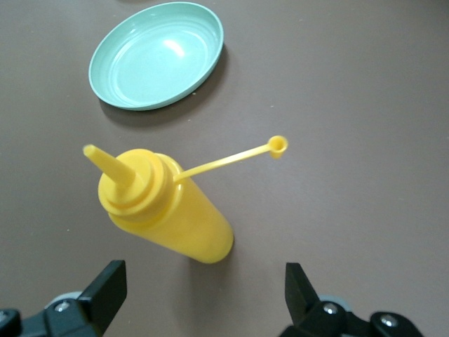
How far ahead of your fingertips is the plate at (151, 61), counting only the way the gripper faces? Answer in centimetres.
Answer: 25.4
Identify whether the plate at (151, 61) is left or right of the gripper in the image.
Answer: left
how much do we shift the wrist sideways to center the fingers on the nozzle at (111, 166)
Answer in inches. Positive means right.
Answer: -1.6
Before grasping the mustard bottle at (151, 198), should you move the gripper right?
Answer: no
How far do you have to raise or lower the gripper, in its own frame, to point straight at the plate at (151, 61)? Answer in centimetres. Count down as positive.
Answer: -18.9
